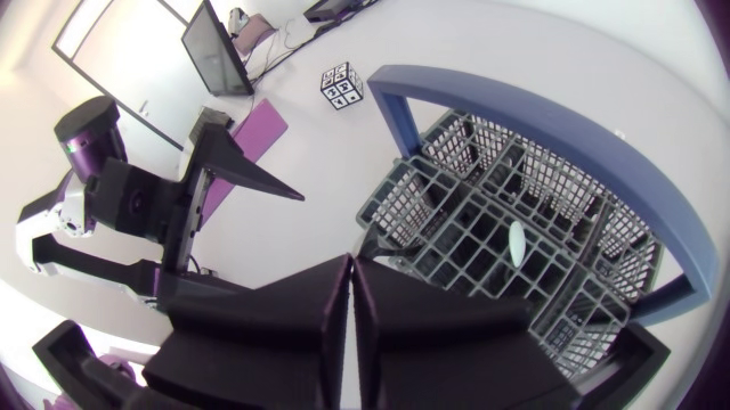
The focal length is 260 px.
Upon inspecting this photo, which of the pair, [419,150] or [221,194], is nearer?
[419,150]

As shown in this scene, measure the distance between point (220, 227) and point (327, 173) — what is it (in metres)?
0.300

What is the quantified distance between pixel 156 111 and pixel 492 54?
279.3 centimetres

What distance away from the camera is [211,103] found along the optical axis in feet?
3.631

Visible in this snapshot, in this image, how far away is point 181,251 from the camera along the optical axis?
0.165 metres

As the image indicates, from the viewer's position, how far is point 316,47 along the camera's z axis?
73.1 cm

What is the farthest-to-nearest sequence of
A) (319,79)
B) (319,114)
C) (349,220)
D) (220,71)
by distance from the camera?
1. (220,71)
2. (319,79)
3. (319,114)
4. (349,220)

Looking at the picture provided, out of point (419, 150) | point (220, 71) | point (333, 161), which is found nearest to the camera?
point (419, 150)

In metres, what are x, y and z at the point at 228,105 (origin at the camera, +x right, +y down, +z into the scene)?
(-0.501, -0.346, 0.907)

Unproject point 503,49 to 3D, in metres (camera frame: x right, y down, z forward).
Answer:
(0.269, -0.258, 0.360)

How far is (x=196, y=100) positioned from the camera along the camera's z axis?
2.216 m

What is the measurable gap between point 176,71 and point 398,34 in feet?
8.096

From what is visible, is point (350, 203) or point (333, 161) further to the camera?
point (333, 161)

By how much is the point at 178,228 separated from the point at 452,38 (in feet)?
1.814

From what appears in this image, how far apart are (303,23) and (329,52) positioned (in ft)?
1.635

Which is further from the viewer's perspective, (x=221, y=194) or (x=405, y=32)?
(x=221, y=194)

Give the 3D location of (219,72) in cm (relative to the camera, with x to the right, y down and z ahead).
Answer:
(-52.2, -46.5, 83.1)

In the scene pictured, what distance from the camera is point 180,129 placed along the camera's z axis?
2.221 meters

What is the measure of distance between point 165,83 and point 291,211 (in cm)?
254.7

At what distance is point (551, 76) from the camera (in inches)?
11.38

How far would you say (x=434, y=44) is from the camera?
45.4 cm

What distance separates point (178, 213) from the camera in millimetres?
160

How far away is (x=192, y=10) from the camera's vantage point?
67.66 inches
